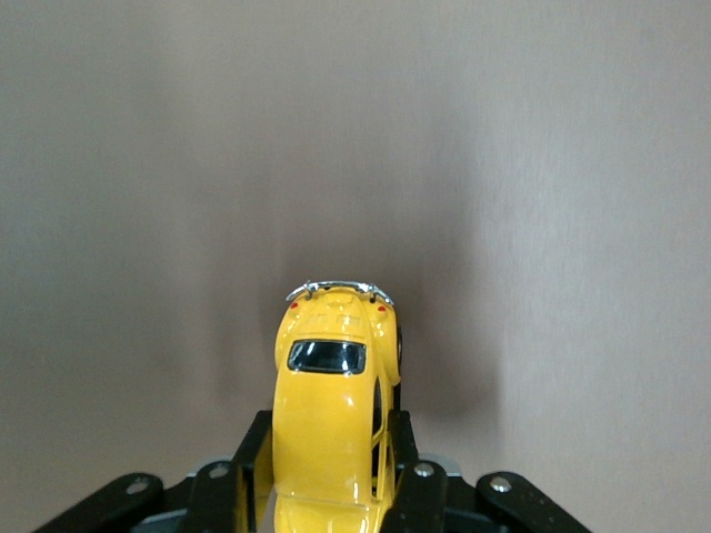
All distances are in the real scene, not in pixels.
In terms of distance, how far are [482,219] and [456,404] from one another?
71mm

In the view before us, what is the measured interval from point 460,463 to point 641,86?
152 mm

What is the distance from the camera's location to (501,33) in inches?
6.03

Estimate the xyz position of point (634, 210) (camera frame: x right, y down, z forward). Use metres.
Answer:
(0.097, -0.021, 0.150)

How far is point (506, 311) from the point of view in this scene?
0.524ft

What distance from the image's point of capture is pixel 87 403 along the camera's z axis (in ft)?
0.630

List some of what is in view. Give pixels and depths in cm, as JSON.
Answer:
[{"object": "car", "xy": [330, 416], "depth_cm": 13.6}]

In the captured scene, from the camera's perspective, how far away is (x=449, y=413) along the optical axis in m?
0.166

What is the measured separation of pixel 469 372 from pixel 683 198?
0.316ft

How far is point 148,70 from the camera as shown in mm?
176

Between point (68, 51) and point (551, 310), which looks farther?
point (68, 51)

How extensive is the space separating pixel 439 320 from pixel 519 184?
2.28 inches

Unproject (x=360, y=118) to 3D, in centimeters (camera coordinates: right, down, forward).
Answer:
(0.1, -5.8, 16.3)

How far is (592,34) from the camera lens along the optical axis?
14.8 centimetres

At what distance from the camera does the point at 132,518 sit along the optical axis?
3.96 inches

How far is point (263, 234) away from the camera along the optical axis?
17.3 centimetres

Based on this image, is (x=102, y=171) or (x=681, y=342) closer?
(x=681, y=342)

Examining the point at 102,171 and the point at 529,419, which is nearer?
the point at 529,419
